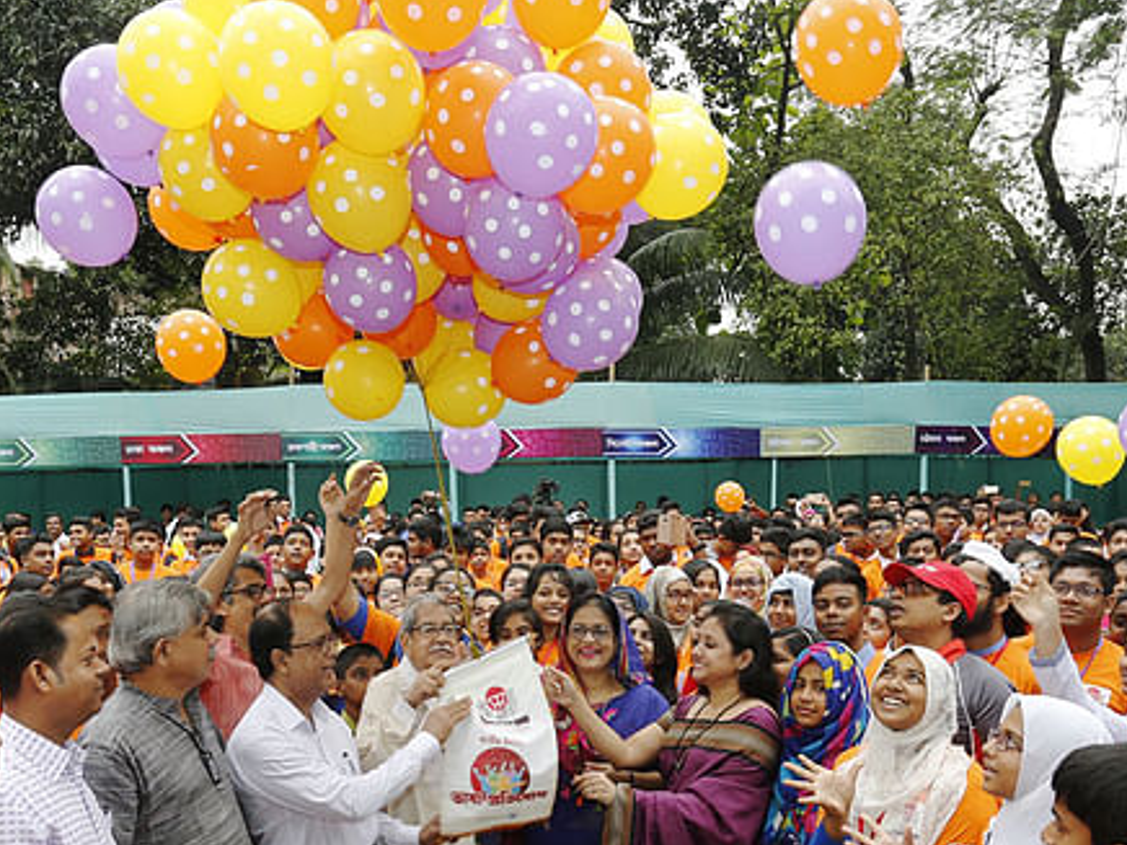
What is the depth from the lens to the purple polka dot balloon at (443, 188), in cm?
409.4
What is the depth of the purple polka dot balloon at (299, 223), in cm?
441.4
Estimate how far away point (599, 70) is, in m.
4.21
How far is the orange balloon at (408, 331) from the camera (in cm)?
485.9
